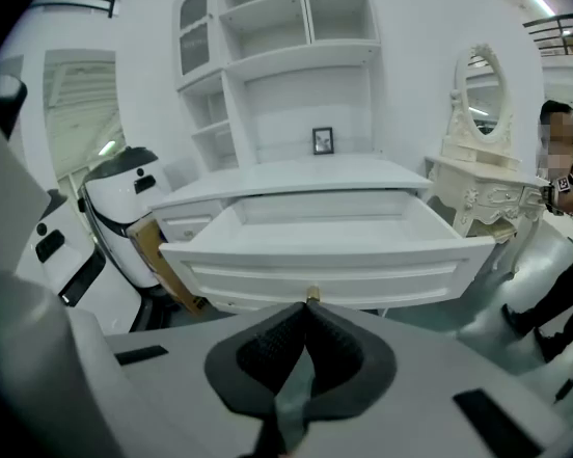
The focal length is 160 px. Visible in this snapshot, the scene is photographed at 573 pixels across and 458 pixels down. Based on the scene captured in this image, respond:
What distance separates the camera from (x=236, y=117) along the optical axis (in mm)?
714

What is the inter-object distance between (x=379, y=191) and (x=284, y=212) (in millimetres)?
309

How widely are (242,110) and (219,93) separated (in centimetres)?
29.6

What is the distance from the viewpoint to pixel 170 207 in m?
0.563

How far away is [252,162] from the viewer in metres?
0.925

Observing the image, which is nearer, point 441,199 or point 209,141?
point 441,199

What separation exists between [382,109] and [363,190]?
52.6 centimetres

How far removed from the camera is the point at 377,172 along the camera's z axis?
0.438m

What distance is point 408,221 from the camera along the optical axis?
402 mm

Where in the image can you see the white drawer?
(323, 267)

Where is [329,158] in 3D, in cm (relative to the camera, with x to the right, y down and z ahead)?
(21.6, -36.4, 74.5)

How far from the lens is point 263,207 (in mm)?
542

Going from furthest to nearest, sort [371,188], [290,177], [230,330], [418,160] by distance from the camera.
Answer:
[418,160]
[290,177]
[371,188]
[230,330]

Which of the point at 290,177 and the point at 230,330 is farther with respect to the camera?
the point at 290,177

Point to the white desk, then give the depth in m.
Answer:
(282, 180), 0.477 m

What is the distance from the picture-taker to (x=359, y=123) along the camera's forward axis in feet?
2.519

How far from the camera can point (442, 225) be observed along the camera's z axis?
24.5 cm

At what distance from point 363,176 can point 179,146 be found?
4.544ft

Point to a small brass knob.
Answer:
[311,294]

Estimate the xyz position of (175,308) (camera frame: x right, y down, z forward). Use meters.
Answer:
(-0.863, 0.613, 1.039)
